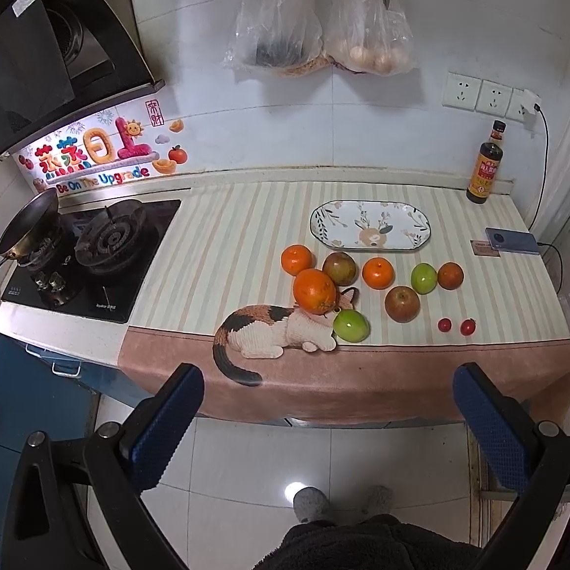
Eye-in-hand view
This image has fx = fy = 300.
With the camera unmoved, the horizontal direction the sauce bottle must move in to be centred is left.
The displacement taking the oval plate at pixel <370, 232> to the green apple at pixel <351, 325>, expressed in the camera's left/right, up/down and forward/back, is 5.7 cm left, 18.2 cm down and 17.5 cm back.
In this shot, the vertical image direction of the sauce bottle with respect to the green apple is up.
